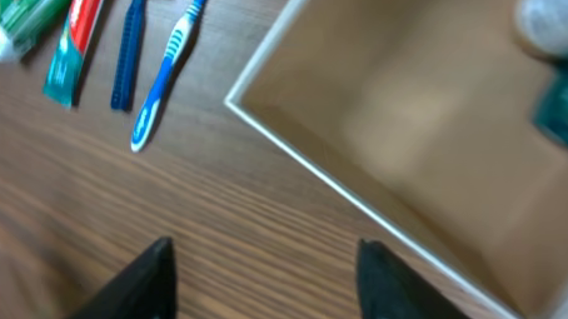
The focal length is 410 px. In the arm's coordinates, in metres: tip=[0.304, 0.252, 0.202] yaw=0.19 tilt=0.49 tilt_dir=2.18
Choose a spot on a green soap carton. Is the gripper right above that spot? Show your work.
Green soap carton: pixel (21, 1)
Going straight down, the gripper lands at: (338, 163)
Error right in the image ≈ -0.259 m
Error up in the image ≈ 0.127 m
Image right, in the arm's axes = (cos(yaw), sin(yaw)) = (cos(0.19), sin(0.19)) = (0.982, 0.189)
Image up, in the arm's axes = (-sin(yaw), cos(yaw)) = (-0.189, 0.982)
Move = error right * image right + error up * image up = -0.259 * (0.982, 0.189) + 0.127 * (-0.189, 0.982) = (-0.278, 0.076) m
Goal = tip + move = (0.304, 0.252) + (-0.278, 0.076) = (0.026, 0.328) m
Length of the move = sqrt((-0.278)^2 + 0.076^2) = 0.288 m
Lined up (within 0.02 m)? 0.288 >= 0.02, so no
